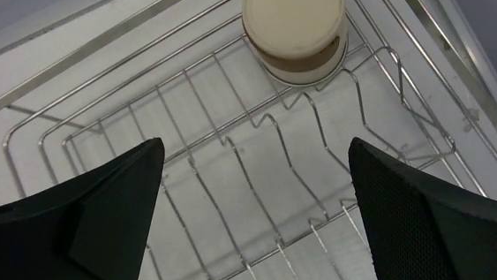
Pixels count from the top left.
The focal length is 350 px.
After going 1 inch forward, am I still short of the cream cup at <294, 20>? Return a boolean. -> true
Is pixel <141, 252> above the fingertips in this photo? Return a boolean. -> False.
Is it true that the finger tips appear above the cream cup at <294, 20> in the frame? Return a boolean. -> False.
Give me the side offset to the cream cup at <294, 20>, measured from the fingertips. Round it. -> Best guess: 1 inch right.
